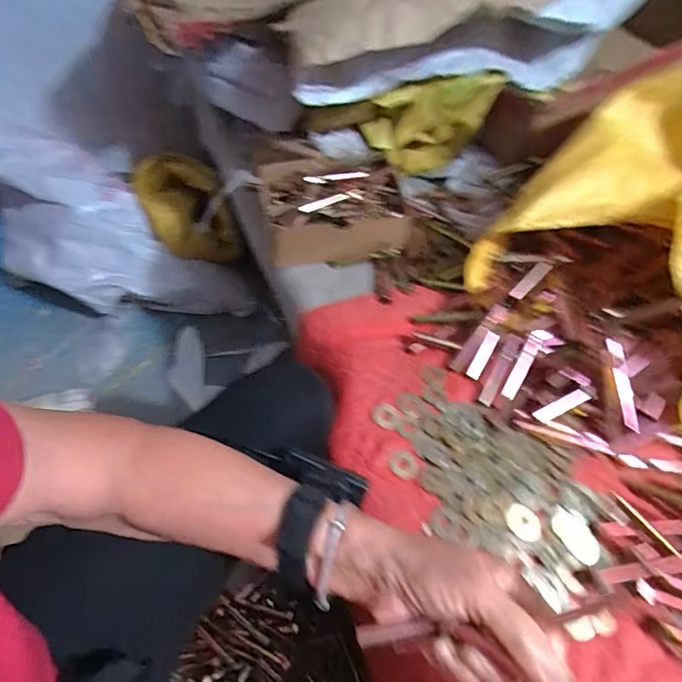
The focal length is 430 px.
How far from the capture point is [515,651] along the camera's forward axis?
23.1cm

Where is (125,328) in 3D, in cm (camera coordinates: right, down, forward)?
(-51.6, -3.0, 103.4)

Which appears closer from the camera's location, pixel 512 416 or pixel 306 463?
pixel 306 463

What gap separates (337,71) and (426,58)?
147mm

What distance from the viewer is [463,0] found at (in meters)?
0.518

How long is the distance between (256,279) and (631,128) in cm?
79.8

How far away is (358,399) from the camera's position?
1.442 ft

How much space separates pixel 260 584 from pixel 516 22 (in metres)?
0.933

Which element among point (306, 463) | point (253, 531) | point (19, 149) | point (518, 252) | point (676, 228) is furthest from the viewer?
point (19, 149)

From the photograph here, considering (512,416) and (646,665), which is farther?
(512,416)

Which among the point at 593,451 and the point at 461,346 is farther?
the point at 461,346

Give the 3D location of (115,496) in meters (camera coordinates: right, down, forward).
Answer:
(-0.149, 0.103, 0.286)

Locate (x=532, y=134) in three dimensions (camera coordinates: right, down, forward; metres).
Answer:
(0.286, -0.308, 0.644)

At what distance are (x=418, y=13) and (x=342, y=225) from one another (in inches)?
11.43

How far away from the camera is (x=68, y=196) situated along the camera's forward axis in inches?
35.71

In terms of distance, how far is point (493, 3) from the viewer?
55.3cm

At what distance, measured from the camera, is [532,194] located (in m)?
0.489

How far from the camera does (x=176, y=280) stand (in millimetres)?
1011

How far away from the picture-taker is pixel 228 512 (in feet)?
0.977

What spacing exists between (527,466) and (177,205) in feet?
3.028

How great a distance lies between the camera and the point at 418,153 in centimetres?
68.7

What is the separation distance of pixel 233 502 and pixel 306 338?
0.239 m

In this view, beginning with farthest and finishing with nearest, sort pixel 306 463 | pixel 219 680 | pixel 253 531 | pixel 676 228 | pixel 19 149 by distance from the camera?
1. pixel 19 149
2. pixel 219 680
3. pixel 676 228
4. pixel 306 463
5. pixel 253 531
